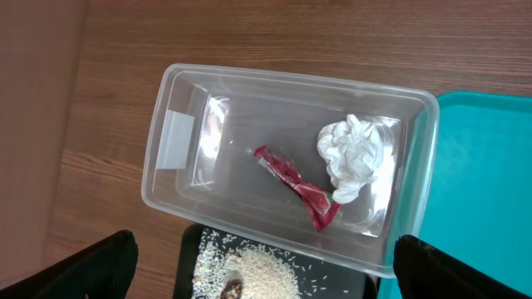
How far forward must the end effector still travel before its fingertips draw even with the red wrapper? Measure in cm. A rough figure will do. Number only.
21
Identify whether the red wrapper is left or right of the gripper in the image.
right
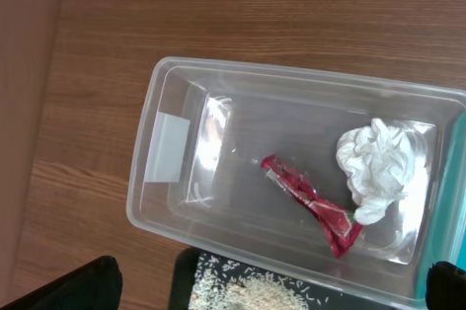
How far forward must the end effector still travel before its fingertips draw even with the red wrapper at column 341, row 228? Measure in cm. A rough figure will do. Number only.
21
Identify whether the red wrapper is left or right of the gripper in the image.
right
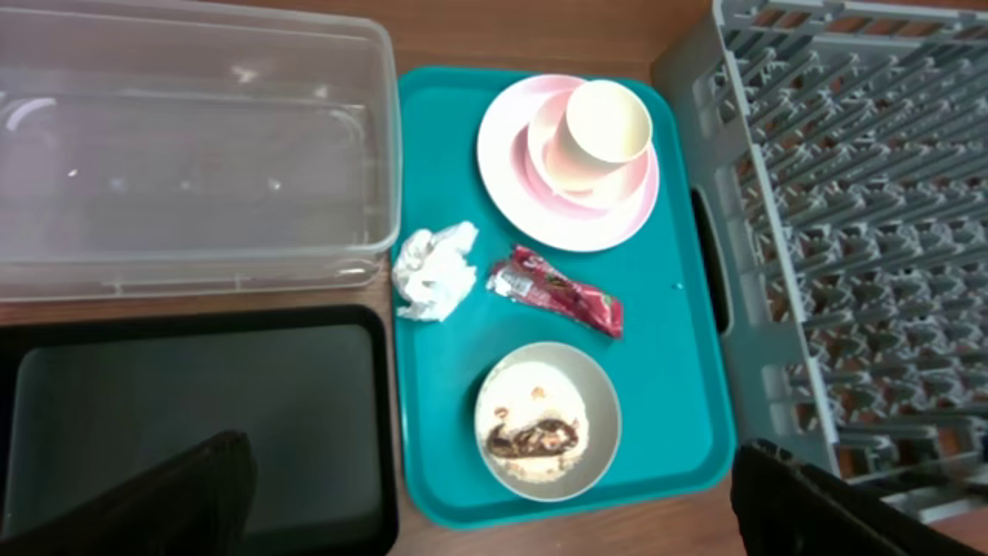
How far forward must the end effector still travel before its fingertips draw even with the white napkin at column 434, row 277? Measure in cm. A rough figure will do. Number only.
27
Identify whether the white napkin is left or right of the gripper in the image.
left
